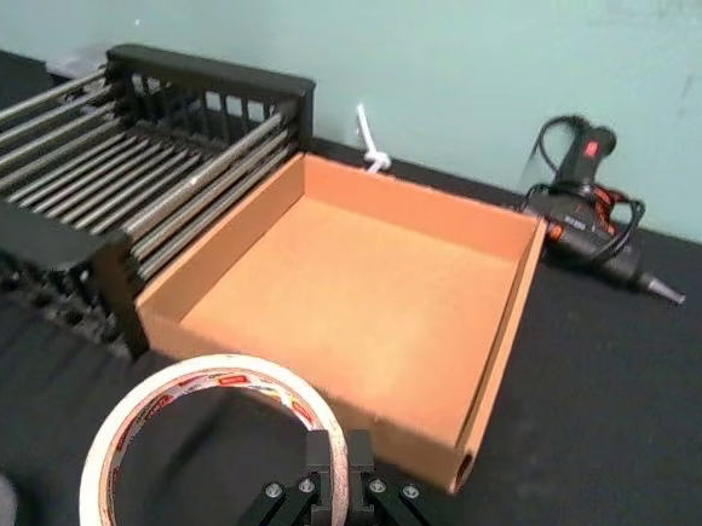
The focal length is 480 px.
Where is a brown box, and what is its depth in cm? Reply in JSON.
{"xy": [379, 284], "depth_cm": 34.0}
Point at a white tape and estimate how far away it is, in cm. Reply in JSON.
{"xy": [239, 371], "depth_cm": 19.5}
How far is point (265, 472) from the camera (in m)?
0.242
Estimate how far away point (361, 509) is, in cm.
15.2
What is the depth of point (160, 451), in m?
0.250
